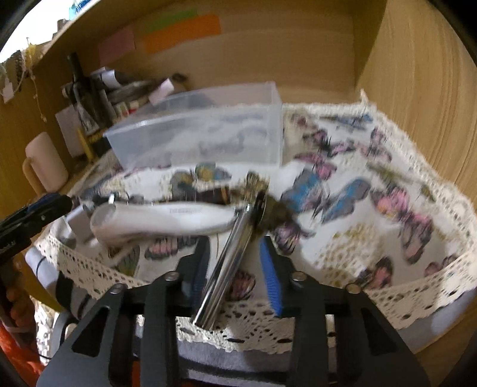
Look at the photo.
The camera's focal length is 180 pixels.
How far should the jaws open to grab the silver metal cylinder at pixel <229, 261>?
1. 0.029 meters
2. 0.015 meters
2.

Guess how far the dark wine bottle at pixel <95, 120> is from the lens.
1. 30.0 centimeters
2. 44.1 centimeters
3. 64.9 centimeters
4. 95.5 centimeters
1.

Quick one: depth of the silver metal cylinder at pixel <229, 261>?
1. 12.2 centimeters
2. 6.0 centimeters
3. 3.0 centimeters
1.

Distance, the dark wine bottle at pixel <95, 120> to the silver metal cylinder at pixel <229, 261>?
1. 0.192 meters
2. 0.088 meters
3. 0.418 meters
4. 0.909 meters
3.

